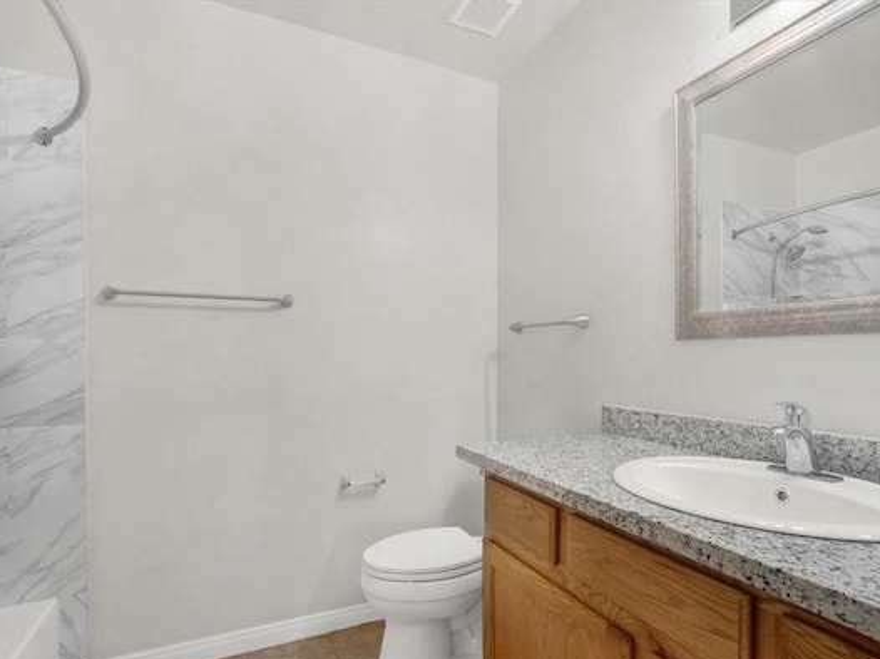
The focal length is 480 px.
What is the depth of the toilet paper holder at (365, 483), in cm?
202.2
